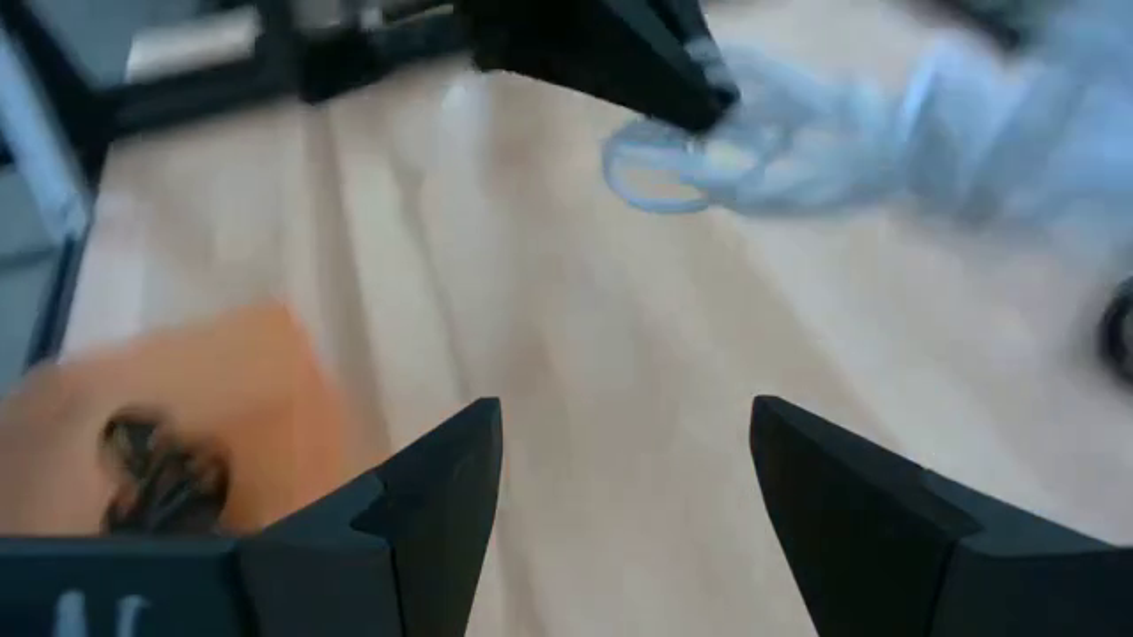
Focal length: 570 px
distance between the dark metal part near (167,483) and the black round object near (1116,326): 18.1 inches
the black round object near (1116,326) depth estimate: 11.1 inches
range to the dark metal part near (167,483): 10.1 inches
